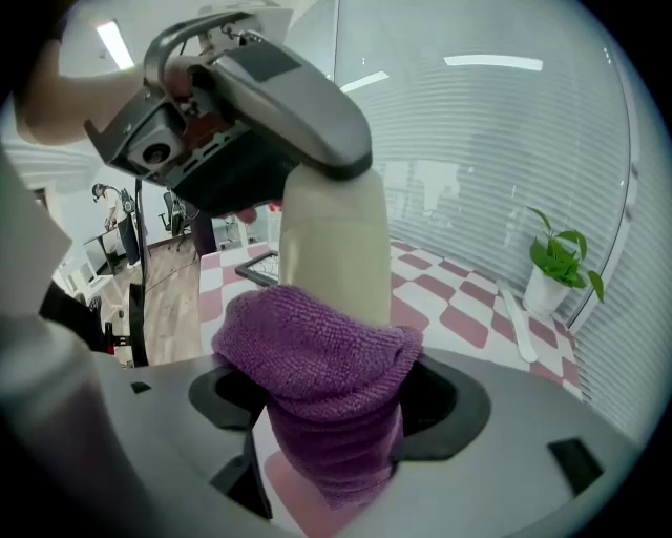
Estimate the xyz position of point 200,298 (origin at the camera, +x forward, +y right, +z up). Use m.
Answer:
(0.231, -0.243, -0.060)

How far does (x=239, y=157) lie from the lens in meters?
0.109

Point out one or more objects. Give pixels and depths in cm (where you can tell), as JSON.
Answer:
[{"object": "cream drink container", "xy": [334, 248], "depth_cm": 6.5}, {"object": "purple cloth", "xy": [314, 361]}]

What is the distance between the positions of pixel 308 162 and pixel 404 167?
1.855 feet

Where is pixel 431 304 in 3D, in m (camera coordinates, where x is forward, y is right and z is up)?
(0.254, 0.170, -0.069)

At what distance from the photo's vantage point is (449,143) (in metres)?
0.341

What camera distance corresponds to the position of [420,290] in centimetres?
29.0

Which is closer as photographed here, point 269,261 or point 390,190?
point 269,261

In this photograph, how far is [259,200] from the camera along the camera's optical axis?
121mm

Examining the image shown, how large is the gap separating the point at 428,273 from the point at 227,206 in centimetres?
39.9

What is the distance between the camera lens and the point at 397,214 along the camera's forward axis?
1.838ft

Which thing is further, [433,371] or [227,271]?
[227,271]

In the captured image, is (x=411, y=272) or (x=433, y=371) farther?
(x=411, y=272)

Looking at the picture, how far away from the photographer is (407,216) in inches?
20.97

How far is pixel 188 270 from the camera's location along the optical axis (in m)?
1.616

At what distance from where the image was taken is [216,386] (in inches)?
1.52

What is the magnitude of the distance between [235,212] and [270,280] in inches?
6.81

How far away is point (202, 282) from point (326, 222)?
1.140 feet
